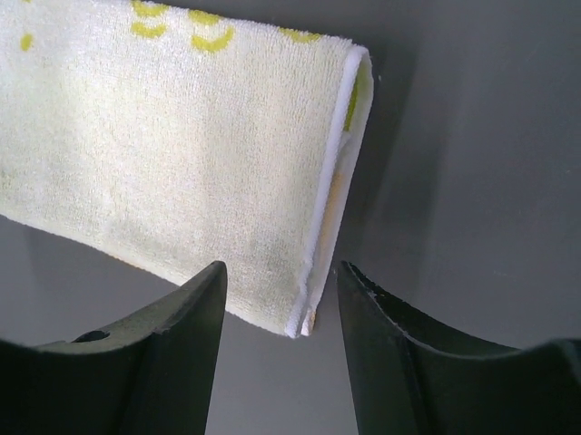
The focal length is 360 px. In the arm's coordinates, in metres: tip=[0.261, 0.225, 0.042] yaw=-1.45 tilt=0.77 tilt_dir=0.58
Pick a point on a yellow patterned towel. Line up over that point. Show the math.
Yellow patterned towel: at (176, 140)
Going straight down, the gripper lands at: (290, 261)
Offset right in the image ~ -0.060 m
Offset up in the image ~ 0.053 m
Image right, in the arm's axes = (cos(yaw), sin(yaw)) = (cos(-1.45), sin(-1.45)) = (0.121, -0.993)
Image up, in the arm's axes = (-sin(yaw), cos(yaw)) = (0.993, 0.121)
Move = offset right * image right + offset up * image up = -0.060 * (0.121, -0.993) + 0.053 * (0.993, 0.121) = (0.045, 0.066) m
Goal = tip + move = (0.261, 0.225) + (0.045, 0.066) = (0.306, 0.291) m
Length of the move = sqrt(0.045**2 + 0.066**2) = 0.080 m
Lined up to begin with (within 0.02 m)? 0.080 >= 0.02, so no
